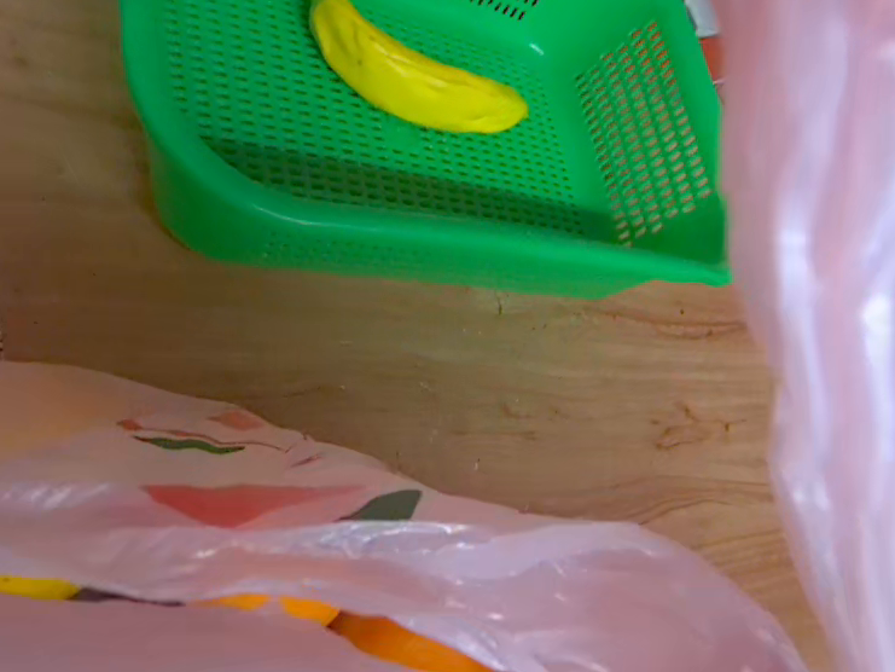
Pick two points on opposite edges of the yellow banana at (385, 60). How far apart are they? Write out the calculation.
True size ~ 13.1 cm
Opposite edges: (309, 12), (497, 131)
Apparent size = sqrt((497 - 309)**2 + (131 - 12)**2) = 222 px
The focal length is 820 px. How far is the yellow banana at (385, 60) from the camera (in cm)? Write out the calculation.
Depth = focal length * true size / apparent size = 820 * 13.1 / 222 = 48.4 cm
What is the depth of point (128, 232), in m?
0.381
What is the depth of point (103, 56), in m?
0.405
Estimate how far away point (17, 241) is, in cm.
35.1
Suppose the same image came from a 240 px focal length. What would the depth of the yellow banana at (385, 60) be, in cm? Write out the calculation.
Depth = focal length * true size / apparent size = 240 * 13.1 / 222 = 14.2 cm
